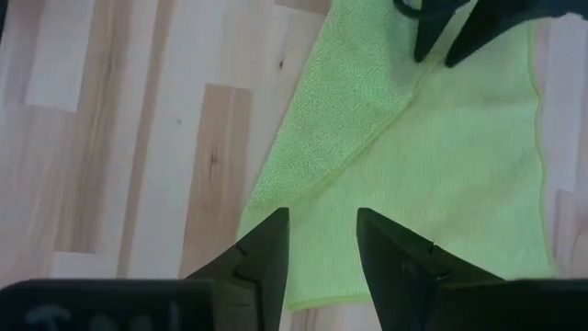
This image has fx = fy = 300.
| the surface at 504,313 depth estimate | 1.6 in |
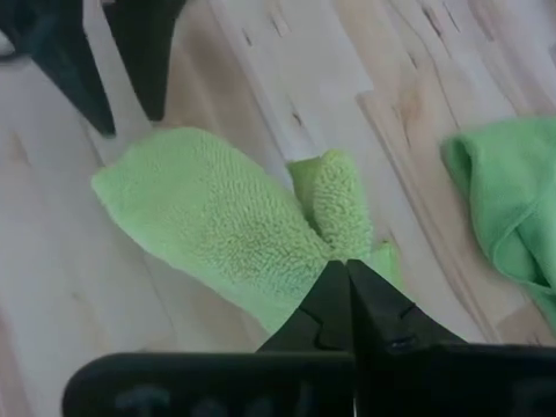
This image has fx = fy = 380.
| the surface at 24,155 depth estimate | 10.7 in |
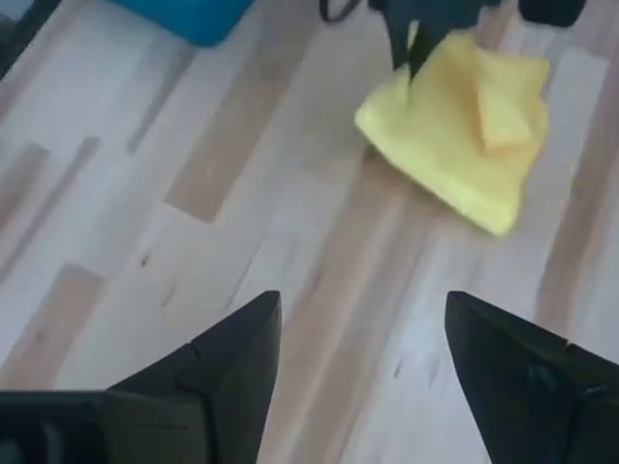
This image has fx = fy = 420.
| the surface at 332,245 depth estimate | 13.4 in |
